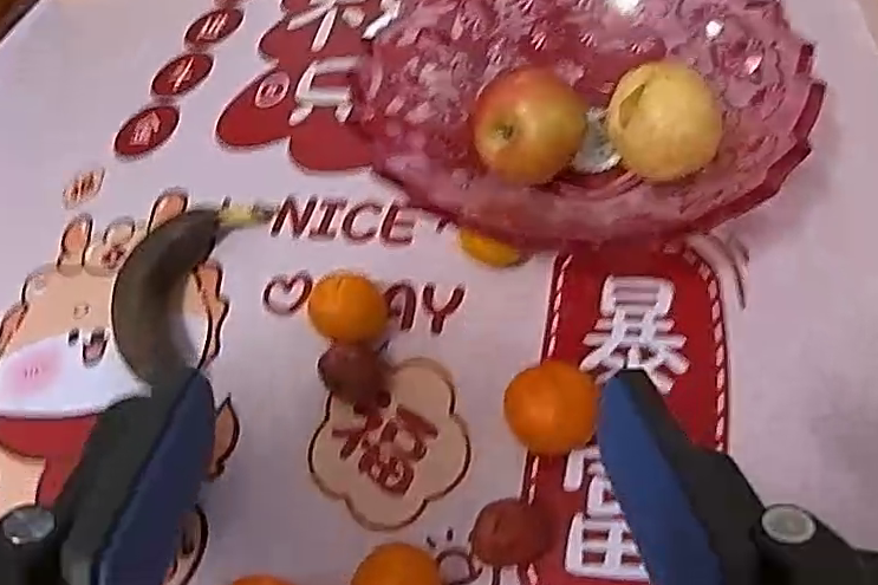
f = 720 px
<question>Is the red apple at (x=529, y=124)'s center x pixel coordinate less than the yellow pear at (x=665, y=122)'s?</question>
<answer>yes</answer>
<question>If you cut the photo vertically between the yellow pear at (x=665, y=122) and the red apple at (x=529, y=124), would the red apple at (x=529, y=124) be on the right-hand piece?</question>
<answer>no</answer>
